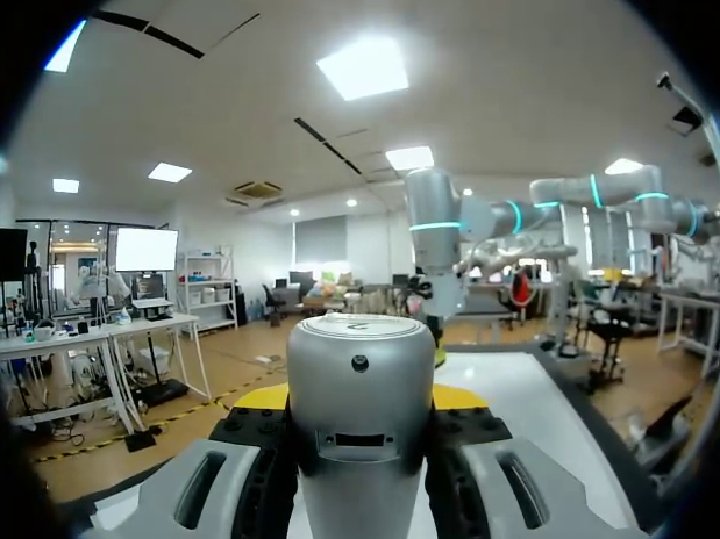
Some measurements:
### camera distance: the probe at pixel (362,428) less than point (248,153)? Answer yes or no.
yes

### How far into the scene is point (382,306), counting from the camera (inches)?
152.2

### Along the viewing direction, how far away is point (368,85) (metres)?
1.626

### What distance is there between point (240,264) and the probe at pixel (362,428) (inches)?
224.5

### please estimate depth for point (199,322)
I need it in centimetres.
386.1

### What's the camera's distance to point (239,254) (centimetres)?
506.7

